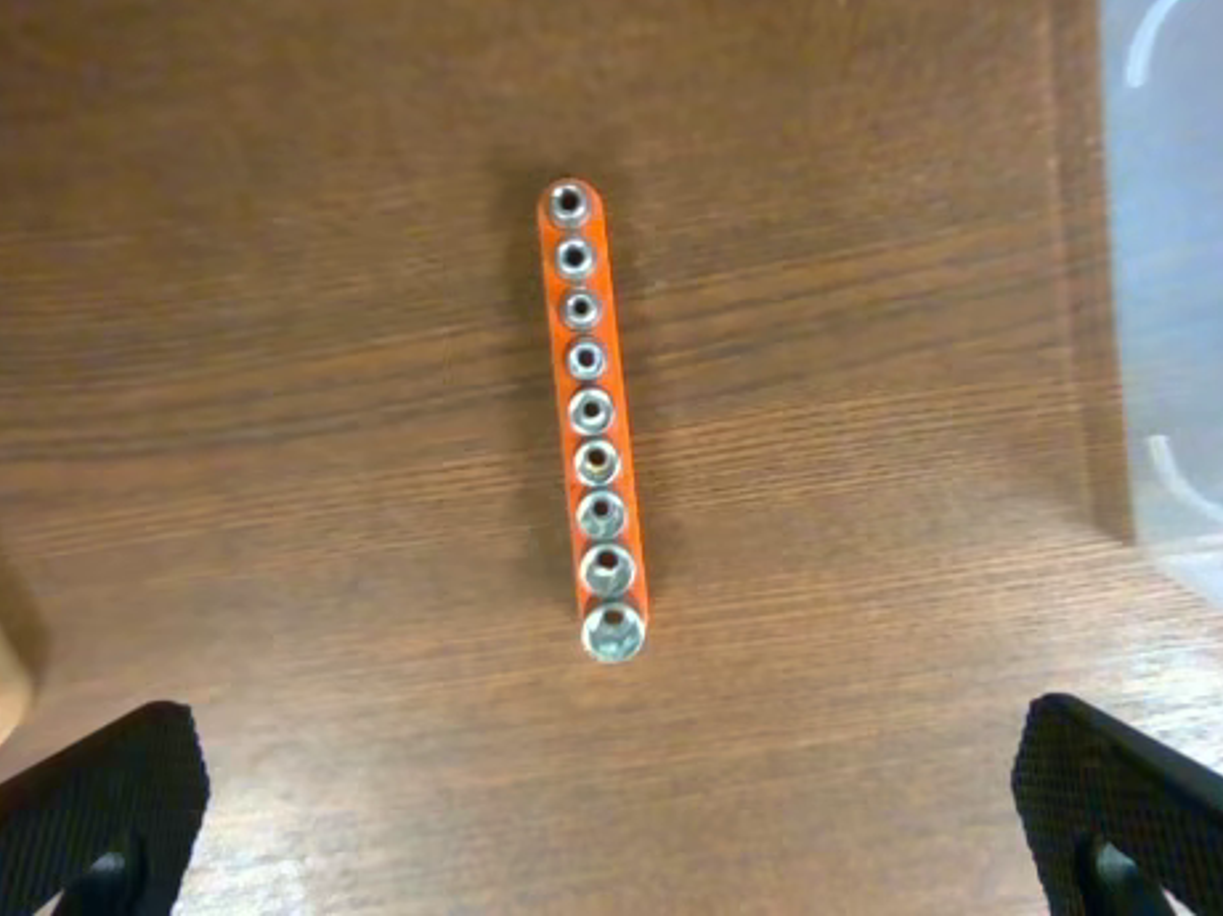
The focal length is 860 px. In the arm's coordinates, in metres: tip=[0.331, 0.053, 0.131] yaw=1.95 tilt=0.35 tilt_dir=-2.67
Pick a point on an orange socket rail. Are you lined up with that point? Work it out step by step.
Orange socket rail: at (603, 519)
Spot straight below the gripper: (628, 521)
Gap right in the picture: about -0.006 m
Gap up in the picture: about 0.000 m
Picture right, in the arm's axes = (cos(yaw), sin(yaw)) = (cos(1.95), sin(1.95)) = (-0.370, 0.929)
Picture up, in the arm's axes = (-sin(yaw), cos(yaw)) = (-0.929, -0.370)
Move = gap right * picture right + gap up * picture up = -0.006 * (-0.370, 0.929) + 0.000 * (-0.929, -0.370) = (0.002, -0.006) m
New position = tip + move = (0.331, 0.053) + (0.002, -0.006) = (0.333, 0.047) m
Length of the move = sqrt(0.002^2 + (-0.006)^2) = 0.006 m
Lined up (within 0.02 m)? 0.006 < 0.02, so yes
